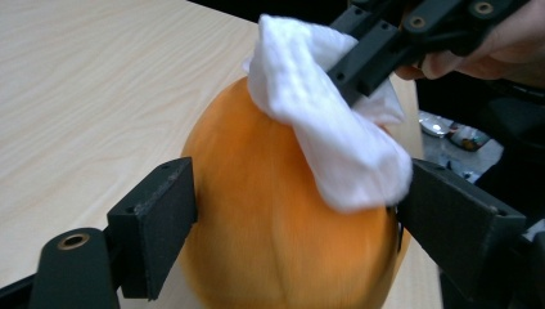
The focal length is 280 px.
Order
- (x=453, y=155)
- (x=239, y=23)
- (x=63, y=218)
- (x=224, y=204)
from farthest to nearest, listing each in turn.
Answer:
(x=453, y=155)
(x=239, y=23)
(x=63, y=218)
(x=224, y=204)

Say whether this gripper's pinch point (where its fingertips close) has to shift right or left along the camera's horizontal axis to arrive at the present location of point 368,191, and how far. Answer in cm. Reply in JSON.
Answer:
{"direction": "right", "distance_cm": 2.1}

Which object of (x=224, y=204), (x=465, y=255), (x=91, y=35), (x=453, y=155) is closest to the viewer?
(x=465, y=255)

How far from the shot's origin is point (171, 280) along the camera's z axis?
0.155 meters

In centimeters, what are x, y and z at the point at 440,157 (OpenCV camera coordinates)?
(87.8, 1.5, 145.2)

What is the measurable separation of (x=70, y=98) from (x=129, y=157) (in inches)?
3.58

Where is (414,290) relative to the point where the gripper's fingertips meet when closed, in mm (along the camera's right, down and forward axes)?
(82, 80, 64)

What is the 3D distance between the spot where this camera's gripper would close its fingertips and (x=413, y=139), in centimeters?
23.5

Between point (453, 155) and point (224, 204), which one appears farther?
point (453, 155)

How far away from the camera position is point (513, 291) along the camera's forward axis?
0.202ft

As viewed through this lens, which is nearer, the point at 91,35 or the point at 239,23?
the point at 91,35

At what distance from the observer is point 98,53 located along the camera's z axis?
0.972ft

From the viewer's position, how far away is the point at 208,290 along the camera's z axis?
9.1 centimetres

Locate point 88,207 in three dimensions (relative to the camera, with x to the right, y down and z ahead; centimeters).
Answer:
(-11.6, 3.4, 17.5)

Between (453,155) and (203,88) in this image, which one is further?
(453,155)

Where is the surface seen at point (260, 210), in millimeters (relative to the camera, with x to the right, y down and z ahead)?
(-4, 16, 82)

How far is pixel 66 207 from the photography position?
17.2cm

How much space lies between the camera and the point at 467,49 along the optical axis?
0.365 feet

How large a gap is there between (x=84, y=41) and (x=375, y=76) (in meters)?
0.334

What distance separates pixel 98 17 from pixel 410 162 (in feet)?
1.364

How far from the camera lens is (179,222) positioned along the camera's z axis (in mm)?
82

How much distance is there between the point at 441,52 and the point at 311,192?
94 millimetres

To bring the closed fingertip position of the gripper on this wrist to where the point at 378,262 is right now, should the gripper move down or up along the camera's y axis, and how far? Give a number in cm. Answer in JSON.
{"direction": "down", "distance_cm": 2.4}

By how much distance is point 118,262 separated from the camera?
61 mm

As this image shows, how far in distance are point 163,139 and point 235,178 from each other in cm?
16.0

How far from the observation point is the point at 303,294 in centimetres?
7.6

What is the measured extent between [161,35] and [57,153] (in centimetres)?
21.4
